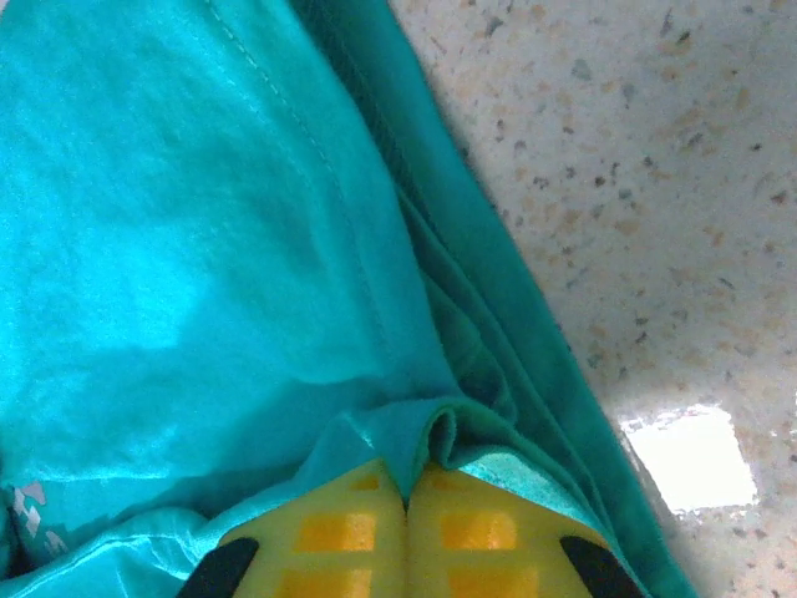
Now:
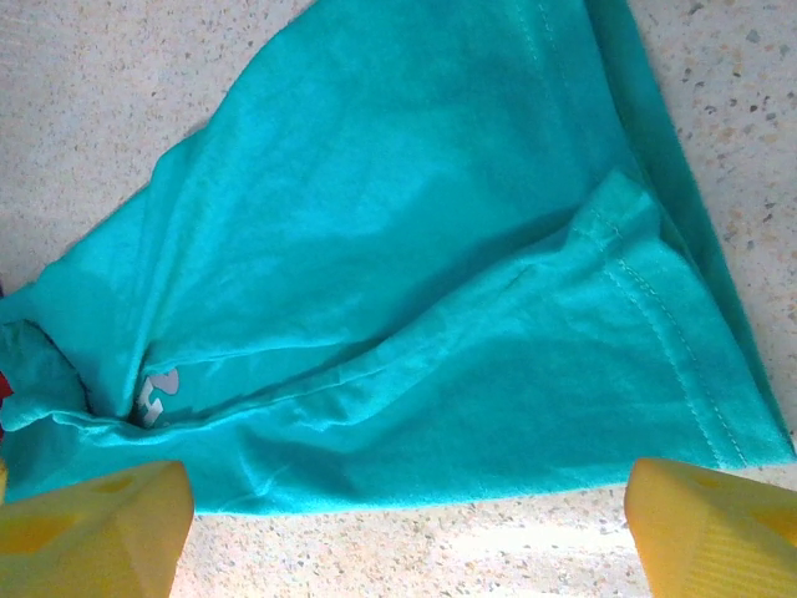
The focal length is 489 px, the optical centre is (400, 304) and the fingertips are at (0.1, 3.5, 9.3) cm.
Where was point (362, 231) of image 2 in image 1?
[160, 346]
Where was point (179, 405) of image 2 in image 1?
[53, 520]
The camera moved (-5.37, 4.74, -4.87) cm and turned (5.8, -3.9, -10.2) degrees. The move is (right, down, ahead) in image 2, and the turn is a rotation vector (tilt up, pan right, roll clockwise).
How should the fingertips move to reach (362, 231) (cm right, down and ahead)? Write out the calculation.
Same point in image 1: (160, 346)
Lens distortion: small
Without the rotation = (160, 346) rotated by (-5.8, 3.9, 10.2) degrees = (190, 355)
Disparity in x = 190 - 362 = -172 px
Pixels from centre = 190 - 400 = -210 px
Depth = (focal length × move right - pixels from centre × move ahead) / disparity = (489 × (-5.37) - (-210) × (-4.87)) / (-172) = (-2625.93 - 1022.7) / (-172) = -3648.63 / (-172) = 21.2 cm
Right of the camera = (x - centre x) × depth / focal length = (362 - 400) × 21.2 / 489 = -1.6 cm
Down from the camera = (y - centre y) × depth / focal length = (231 - 304) × 21.2 / 489 = -3.2 cm
Offset = (right, down, depth) - fingertips = (-1.6, -3.2, 21.2) - (0.1, 3.5, 9.3) = (-1.7, -6.7, 11.9) cm
Between the fingers? no
